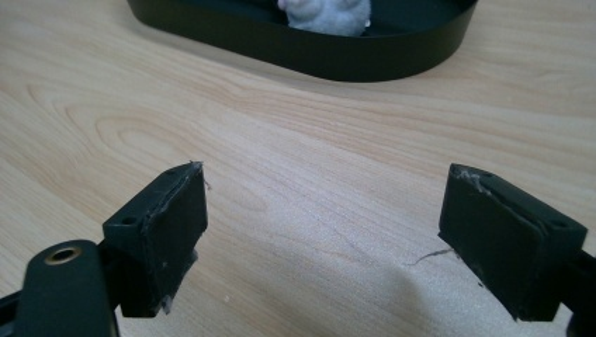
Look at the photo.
Relative to the camera, the tray wall located at x=338, y=59 sits at a depth of 0.178 m.
Of the pair point x=357, y=131 and point x=550, y=263, the one farther out is point x=357, y=131.
The direct distance between the tray wall located at x=338, y=59 and point x=357, y=131 works out to 0.047 m.
The range from the camera to point x=339, y=91 is 0.183 m.
The vector from point x=208, y=90 to point x=550, y=263 has a length of 0.183 m.
